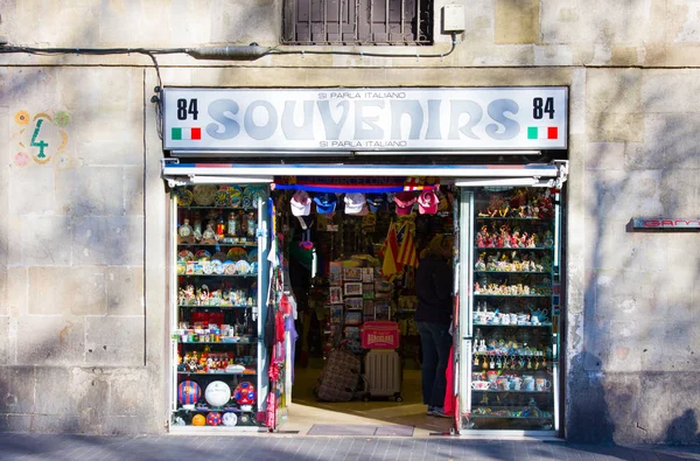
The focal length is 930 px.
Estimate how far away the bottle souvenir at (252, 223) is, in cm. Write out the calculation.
Opposite edges: (252, 211), (251, 237)
Real span ≈ 26.5 cm
Span in pixels = √((252 − 251)² + (237 − 211)²) = 26 px
Distance = focal length × real span ÷ span in pixels = 930 × 26.5 ÷ 26 = 947.9 cm
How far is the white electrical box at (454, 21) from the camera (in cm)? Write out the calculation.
Opposite edges: (452, 4), (452, 33)
Real span ≈ 28.9 cm
Span in pixels = 33 − 4 = 29 px
Distance = focal length × real span ÷ span in pixels = 930 × 28.9 ÷ 29 = 926.8 cm
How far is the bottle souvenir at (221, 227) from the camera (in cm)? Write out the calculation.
Opposite edges: (221, 214), (221, 240)
Real span ≈ 26.6 cm
Span in pixels = 240 − 214 = 26 px
Distance = focal length × real span ÷ span in pixels = 930 × 26.6 ÷ 26 = 951.5 cm
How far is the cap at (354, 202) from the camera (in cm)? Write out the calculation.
Opposite edges: (344, 204), (366, 204)
Real span ≈ 22.7 cm
Span in pixels = 366 − 344 = 22 px
Distance = focal length × real span ÷ span in pixels = 930 × 22.7 ÷ 22 = 959.6 cm
